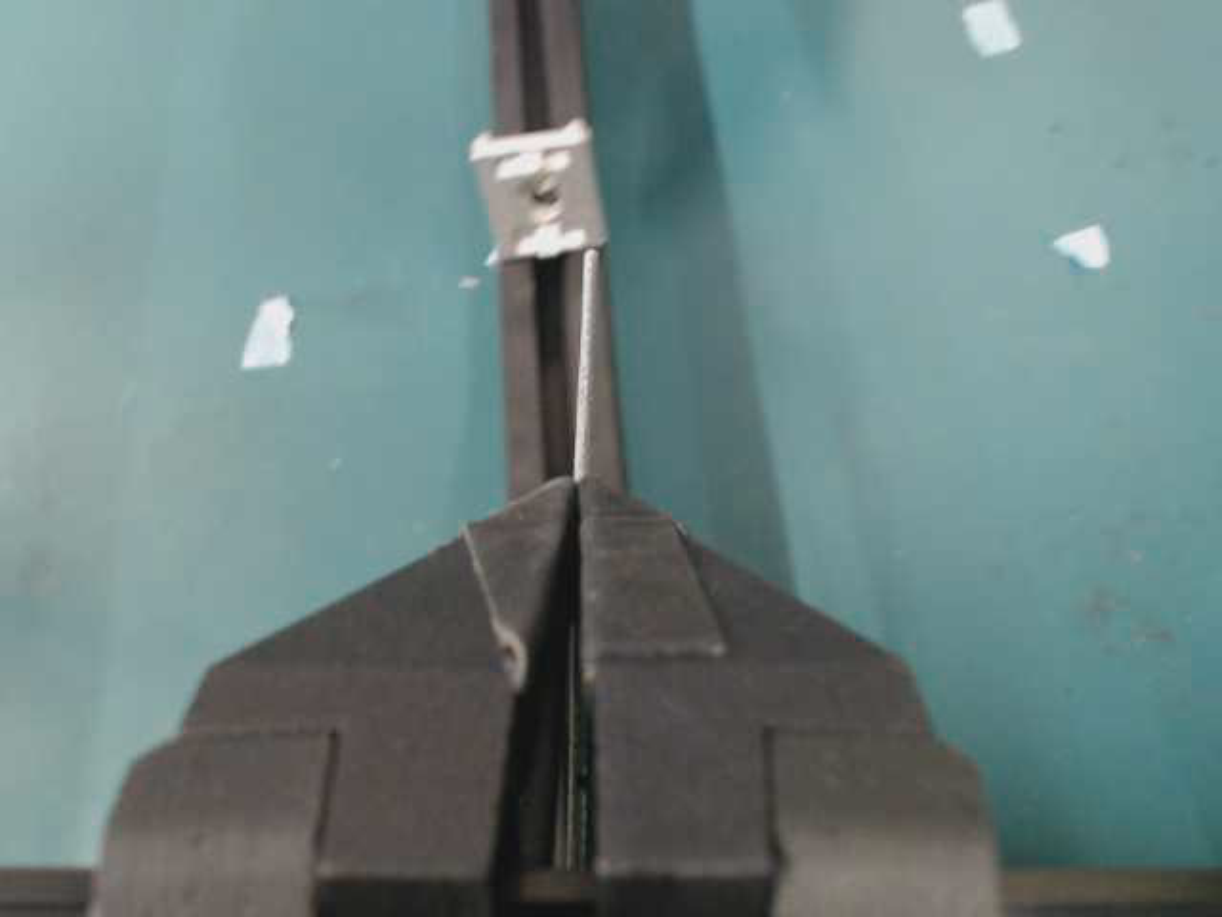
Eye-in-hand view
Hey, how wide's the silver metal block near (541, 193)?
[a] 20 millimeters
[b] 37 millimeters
a
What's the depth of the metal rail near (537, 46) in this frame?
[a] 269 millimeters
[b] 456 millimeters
a
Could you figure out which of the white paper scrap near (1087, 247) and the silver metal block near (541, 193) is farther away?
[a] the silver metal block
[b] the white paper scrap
b
